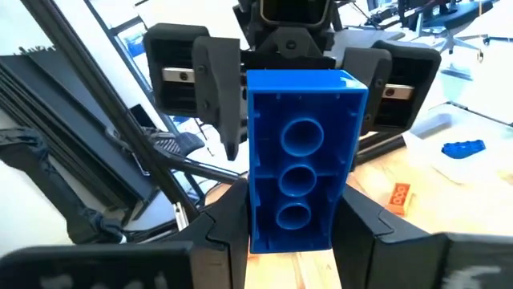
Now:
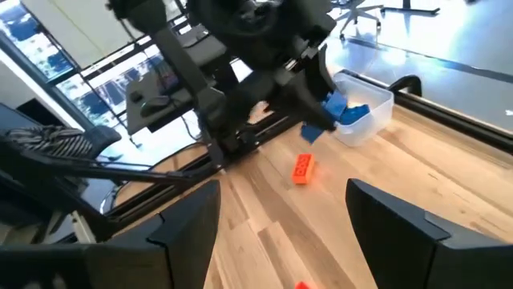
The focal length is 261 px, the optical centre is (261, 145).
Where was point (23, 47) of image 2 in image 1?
[137, 62]
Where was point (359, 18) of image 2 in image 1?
[455, 47]
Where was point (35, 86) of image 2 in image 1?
[142, 94]
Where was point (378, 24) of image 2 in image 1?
[480, 55]
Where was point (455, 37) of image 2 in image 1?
out of view
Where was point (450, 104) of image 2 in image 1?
out of view
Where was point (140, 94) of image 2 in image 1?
hidden
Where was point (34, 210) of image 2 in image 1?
[124, 197]
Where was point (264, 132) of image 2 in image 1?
[356, 155]
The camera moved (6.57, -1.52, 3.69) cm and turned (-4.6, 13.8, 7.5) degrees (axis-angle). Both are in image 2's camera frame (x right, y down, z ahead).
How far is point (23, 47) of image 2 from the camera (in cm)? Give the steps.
In image 1: (137, 62)
Lens distortion: small
Without the rotation = (137, 62) rotated by (4.6, -13.8, -7.5) degrees = (28, 47)
Parallax in x = 28 − 23 = 5 px, too small to triangulate
Estimated depth ≈ 279.6 cm
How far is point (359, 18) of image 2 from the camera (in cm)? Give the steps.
In image 1: (455, 47)
Lens distortion: small
Without the rotation = (455, 47) rotated by (4.6, -13.8, -7.5) degrees = (362, 18)
Parallax in x = 362 − 359 = 3 px, too small to triangulate
Estimated depth ≈ 316.4 cm
